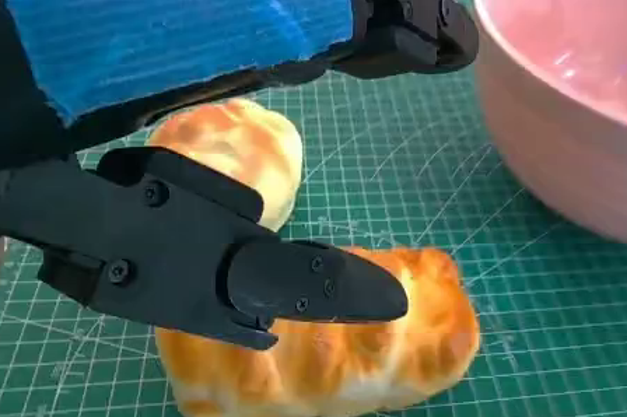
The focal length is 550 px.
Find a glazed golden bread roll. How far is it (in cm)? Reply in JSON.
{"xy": [329, 372], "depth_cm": 16.9}
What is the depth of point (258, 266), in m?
0.10
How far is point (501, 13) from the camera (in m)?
0.27
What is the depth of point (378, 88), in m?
0.36
